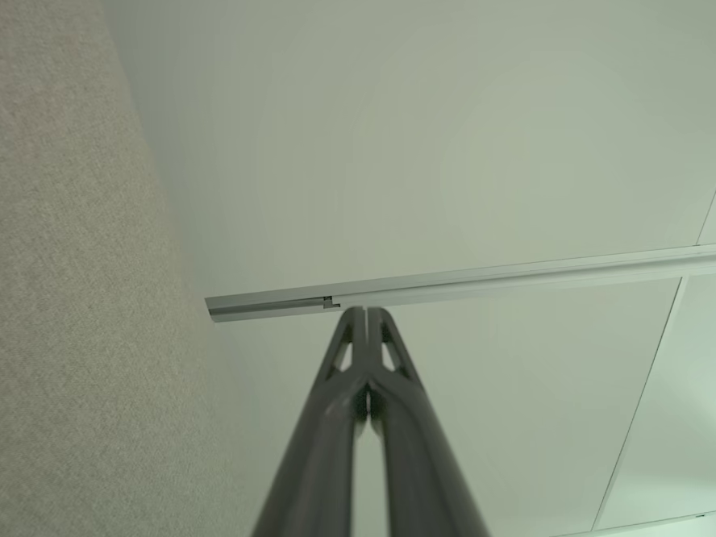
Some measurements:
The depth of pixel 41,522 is 180 mm.
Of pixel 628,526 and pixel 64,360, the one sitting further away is pixel 628,526.
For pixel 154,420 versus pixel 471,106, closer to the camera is pixel 154,420.
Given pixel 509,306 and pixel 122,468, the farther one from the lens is pixel 509,306.
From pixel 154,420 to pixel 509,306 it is 728 mm.
